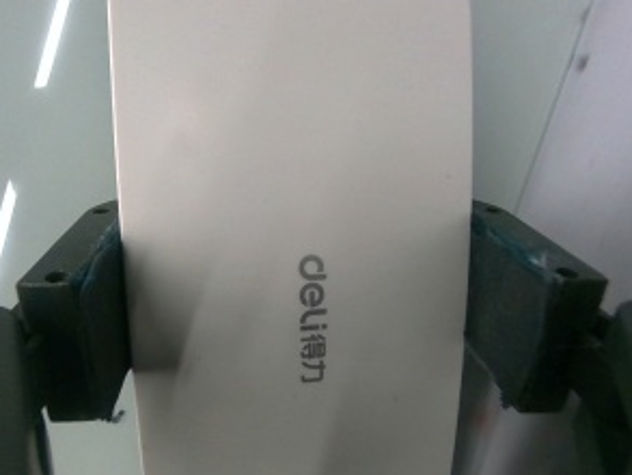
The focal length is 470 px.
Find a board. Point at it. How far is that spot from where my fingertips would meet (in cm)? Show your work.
Where the fingertips would meet: pixel (288, 239), depth ≈ 10.8 cm
Board: pixel (292, 102), depth ≈ 8.7 cm
Forward = object depth - fingertip depth = 8.7 - 10.8 = -2.1 cm
Right of the fingertips ≈ 0.0 cm
Down from the fingertips ≈ -2.5 cm
Distance = √(forward² + right² + down²) = √((-2.1)² + 0.0² + (-2.5)²) = 3.3 cm
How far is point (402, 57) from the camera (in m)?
0.087
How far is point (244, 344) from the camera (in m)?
0.095
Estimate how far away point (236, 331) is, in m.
0.094
